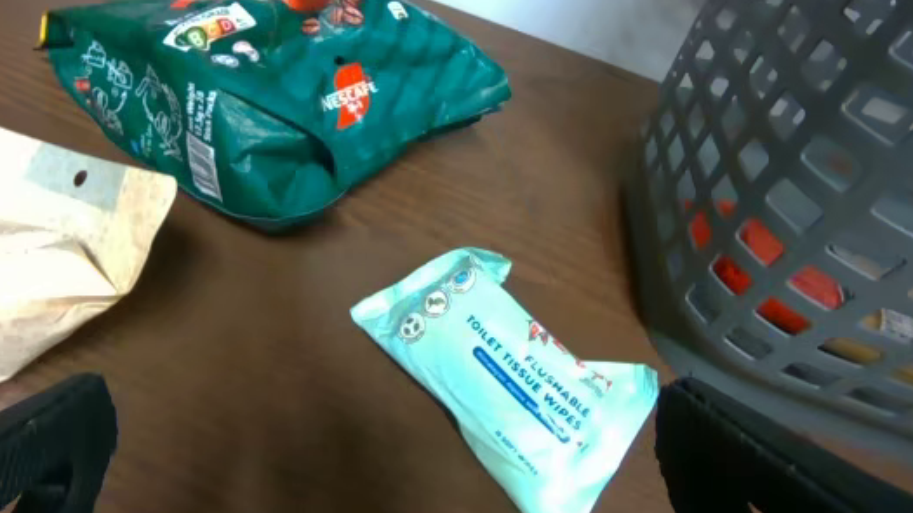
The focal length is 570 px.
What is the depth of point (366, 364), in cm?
26.2
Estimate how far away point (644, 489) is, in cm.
25.6
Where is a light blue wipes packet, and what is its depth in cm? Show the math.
Position in the image: (550, 411)
Edges: (431, 261), (614, 470)
Apparent span = sqrt((614 - 431)**2 + (470 - 261)**2) = 278 px
Real span ~ 11.6 cm
Distance from the camera = focal length * real span / apparent span = 570 * 11.6 / 278 = 23.8 cm
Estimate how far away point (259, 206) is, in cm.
26.5
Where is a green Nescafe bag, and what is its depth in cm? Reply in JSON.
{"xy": [265, 82], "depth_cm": 27.6}
